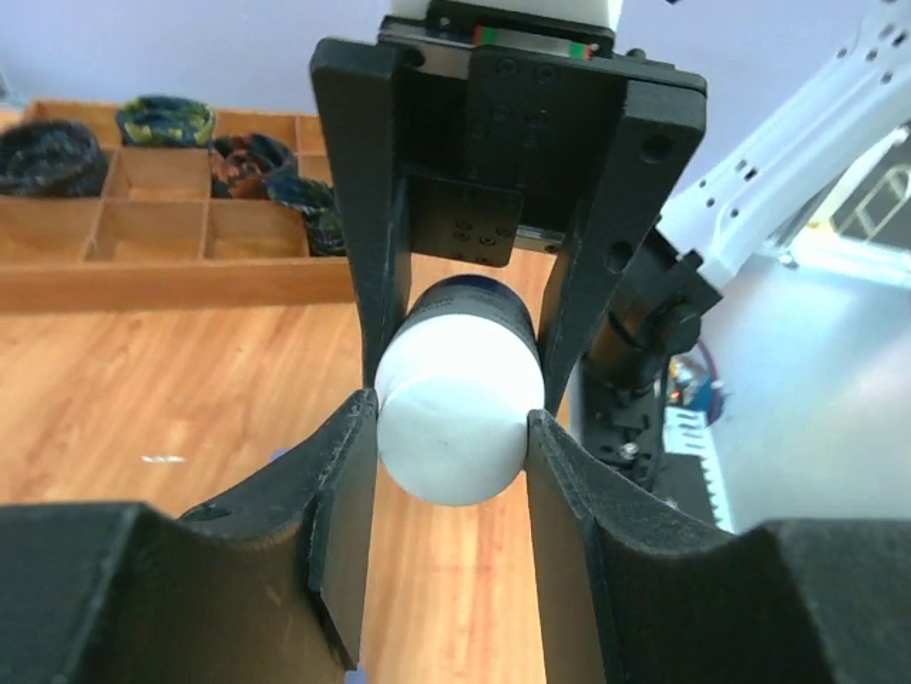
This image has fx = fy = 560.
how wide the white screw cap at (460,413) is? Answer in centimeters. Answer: About 3.9 cm.
